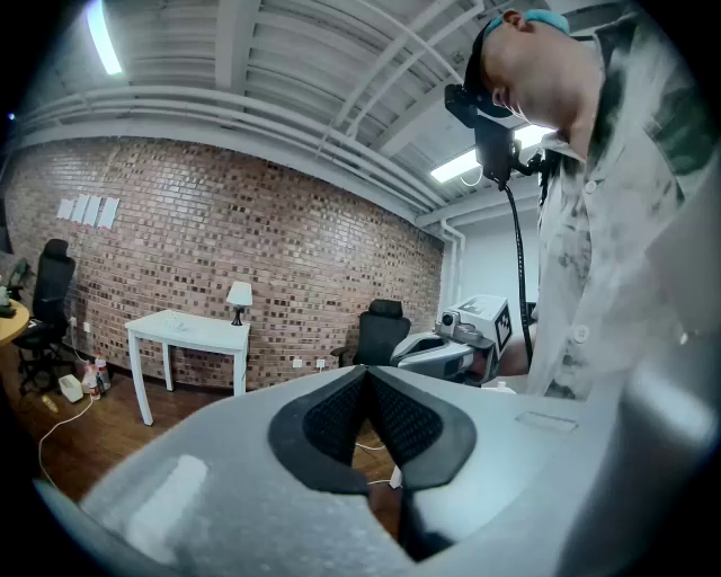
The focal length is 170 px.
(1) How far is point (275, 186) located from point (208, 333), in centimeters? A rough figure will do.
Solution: Just about 142cm.
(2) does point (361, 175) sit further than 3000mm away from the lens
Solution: nope
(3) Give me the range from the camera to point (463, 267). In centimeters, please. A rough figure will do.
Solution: 228cm, roughly.
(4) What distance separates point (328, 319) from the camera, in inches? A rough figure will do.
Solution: Looks like 69in.
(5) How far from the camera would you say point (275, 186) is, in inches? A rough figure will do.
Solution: 57in from the camera.
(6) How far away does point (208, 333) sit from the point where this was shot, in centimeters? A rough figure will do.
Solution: Point (208, 333) sits about 89cm away.
